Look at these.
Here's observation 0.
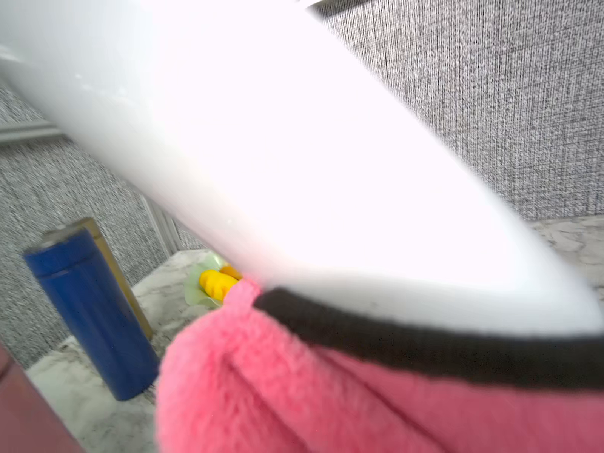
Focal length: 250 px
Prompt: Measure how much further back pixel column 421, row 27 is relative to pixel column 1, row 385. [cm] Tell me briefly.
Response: 30.6 centimeters farther.

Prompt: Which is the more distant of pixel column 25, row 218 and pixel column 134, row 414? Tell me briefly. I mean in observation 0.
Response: That's pixel column 25, row 218.

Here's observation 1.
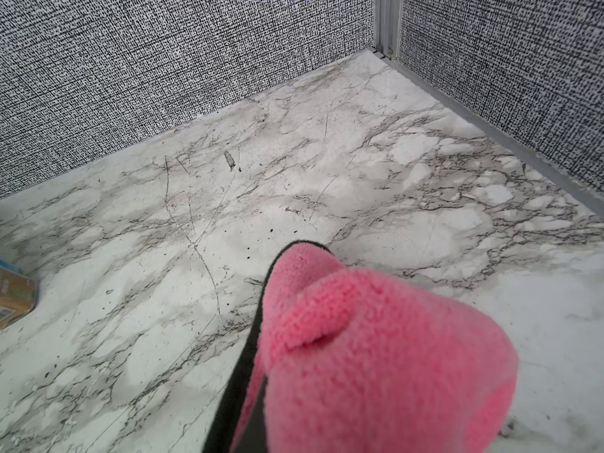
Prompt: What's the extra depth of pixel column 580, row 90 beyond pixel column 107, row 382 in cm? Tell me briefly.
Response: Pixel column 580, row 90 is farther by 3.5 centimeters.

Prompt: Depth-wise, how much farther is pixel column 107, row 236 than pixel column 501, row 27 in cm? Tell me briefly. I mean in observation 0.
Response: The gap is 23.2 centimeters.

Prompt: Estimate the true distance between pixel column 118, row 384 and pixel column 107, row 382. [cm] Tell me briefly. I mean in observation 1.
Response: roughly 1.3 centimeters

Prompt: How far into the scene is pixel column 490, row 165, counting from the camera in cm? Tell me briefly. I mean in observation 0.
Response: It's roughly 48.8 centimeters from the lens.

